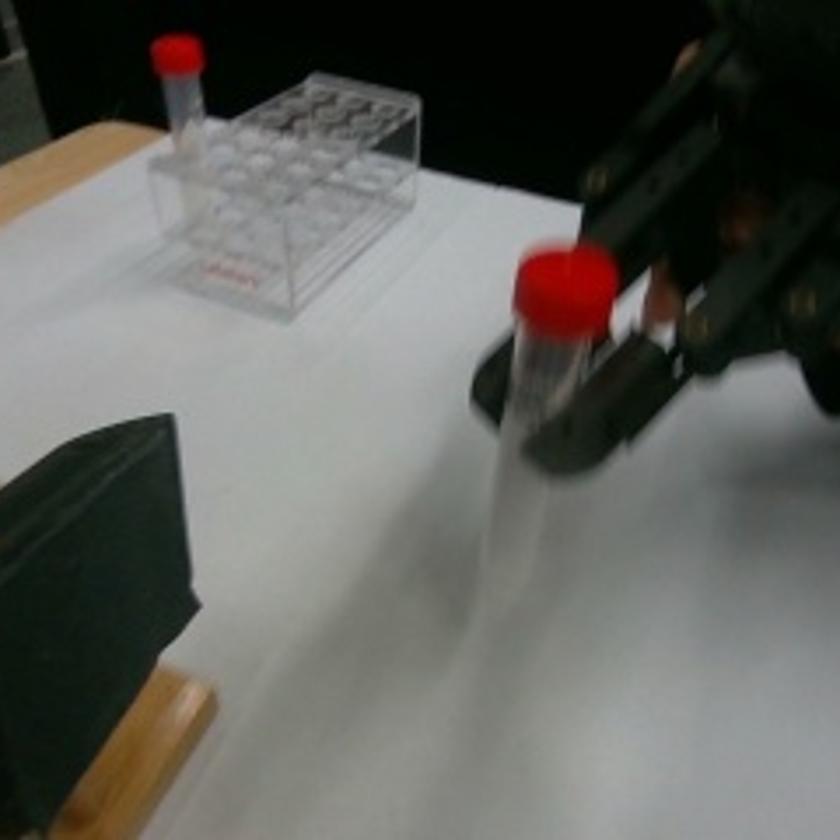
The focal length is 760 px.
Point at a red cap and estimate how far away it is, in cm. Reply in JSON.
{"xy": [568, 271], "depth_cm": 15.9}
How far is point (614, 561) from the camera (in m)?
0.31
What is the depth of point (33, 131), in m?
1.94
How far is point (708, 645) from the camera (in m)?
0.28
